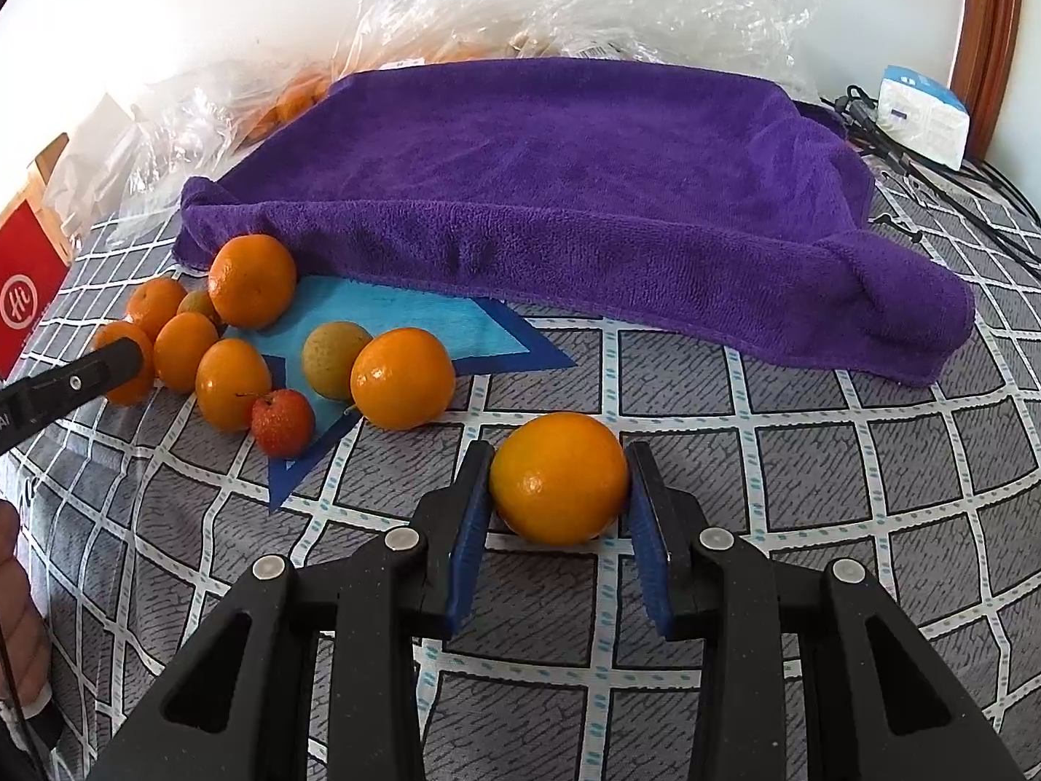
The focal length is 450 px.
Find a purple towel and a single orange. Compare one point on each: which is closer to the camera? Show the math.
Purple towel: at (551, 187), depth ≈ 21.5 cm
Single orange: at (559, 479), depth ≈ 9.7 cm
Comparison: 9.7 < 21.5
Answer: single orange
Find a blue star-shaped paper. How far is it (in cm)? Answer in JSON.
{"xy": [405, 311], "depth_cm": 17.1}
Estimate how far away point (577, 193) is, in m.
0.210
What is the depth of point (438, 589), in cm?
6.4
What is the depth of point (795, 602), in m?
0.060
